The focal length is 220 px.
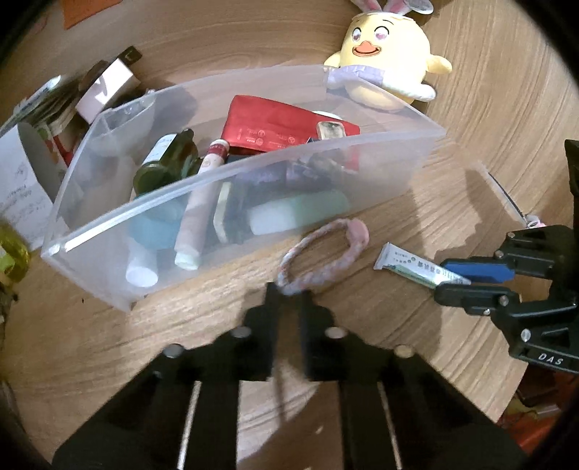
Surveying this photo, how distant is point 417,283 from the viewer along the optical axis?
0.447 ft

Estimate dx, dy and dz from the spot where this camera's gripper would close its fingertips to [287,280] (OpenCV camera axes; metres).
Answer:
(-0.001, -0.008, 0.003)

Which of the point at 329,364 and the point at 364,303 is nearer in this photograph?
the point at 329,364

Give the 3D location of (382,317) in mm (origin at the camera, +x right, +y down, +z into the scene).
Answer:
(57, 51, 123)

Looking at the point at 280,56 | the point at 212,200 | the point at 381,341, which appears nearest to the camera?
the point at 212,200

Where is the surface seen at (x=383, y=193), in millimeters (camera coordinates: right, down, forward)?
(75, -33, 165)

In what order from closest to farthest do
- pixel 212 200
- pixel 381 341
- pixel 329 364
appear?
1. pixel 329 364
2. pixel 212 200
3. pixel 381 341

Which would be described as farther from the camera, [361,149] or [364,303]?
[364,303]

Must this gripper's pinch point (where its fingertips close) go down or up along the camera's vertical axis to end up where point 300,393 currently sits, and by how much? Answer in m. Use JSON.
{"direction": "down", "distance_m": 0.050}

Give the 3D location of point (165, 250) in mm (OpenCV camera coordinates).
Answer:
(-61, 7, 97)

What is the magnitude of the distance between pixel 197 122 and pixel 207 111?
14mm

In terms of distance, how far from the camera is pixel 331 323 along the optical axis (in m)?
0.087

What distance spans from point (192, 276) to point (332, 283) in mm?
88

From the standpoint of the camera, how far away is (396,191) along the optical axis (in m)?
0.174

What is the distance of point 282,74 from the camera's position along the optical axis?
189mm

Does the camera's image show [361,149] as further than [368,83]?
No

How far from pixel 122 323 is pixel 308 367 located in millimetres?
125

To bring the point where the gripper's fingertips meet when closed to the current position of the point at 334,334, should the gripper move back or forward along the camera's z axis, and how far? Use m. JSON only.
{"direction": "back", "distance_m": 0.053}

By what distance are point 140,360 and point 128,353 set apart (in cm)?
1.1

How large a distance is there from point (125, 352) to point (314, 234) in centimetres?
15.4

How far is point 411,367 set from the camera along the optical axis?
0.056 m

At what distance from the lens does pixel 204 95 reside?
0.172 metres

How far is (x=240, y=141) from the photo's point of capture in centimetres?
17.4

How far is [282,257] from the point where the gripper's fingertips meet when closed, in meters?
0.025

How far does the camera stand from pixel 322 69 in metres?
0.201

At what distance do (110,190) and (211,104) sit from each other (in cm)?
12.6

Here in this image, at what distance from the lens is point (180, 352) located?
0.065m
